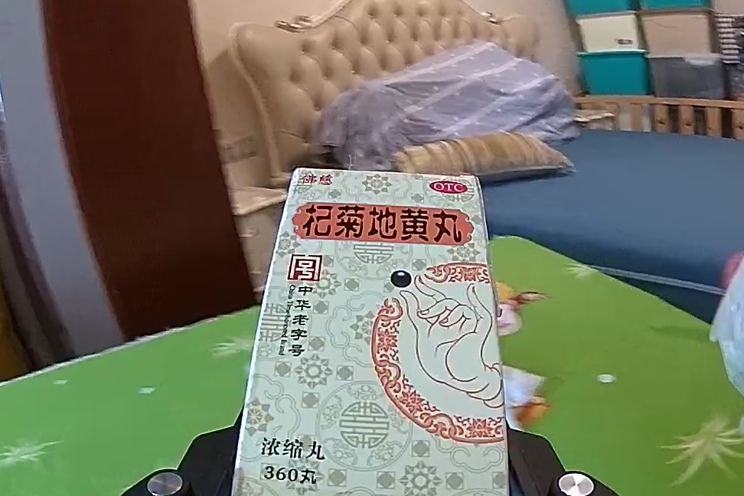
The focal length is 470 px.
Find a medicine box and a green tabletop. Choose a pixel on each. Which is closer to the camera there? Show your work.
Medicine box: at (372, 370), depth ≈ 9.2 cm
Green tabletop: at (81, 424), depth ≈ 37.5 cm
Depths: 9.2 < 37.5
Closer: medicine box
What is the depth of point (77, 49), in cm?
59.5
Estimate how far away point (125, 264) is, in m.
0.732
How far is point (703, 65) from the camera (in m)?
2.333
